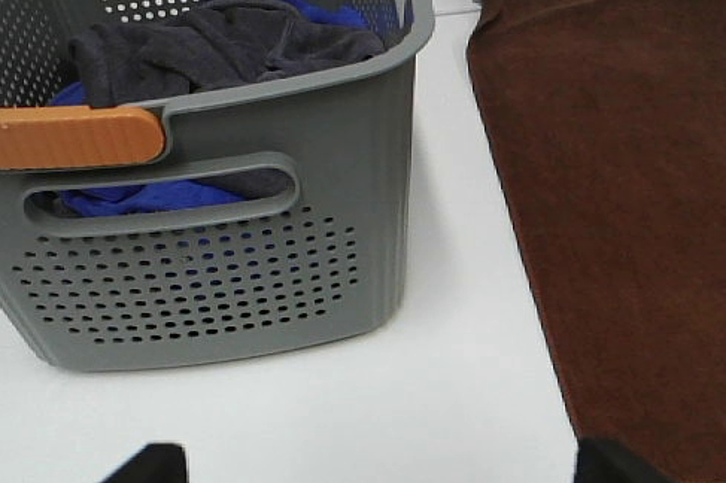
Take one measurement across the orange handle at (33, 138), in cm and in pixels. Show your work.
Real span ≈ 2.5 cm
Endpoints: (33, 107), (34, 169)
Apparent span = √((34 − 33)² + (169 − 107)²) = 62 px
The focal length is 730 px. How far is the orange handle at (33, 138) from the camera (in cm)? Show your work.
Distance from the camera = focal length × real span / apparent span = 730 × 2.5 / 62 = 29.4 cm
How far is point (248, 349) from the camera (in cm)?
42.8
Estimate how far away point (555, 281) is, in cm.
47.6
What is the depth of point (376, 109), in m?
0.32
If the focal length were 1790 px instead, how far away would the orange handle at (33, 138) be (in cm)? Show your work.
Distance from the camera = focal length × real span / apparent span = 1790 × 2.5 / 62 = 72.2 cm
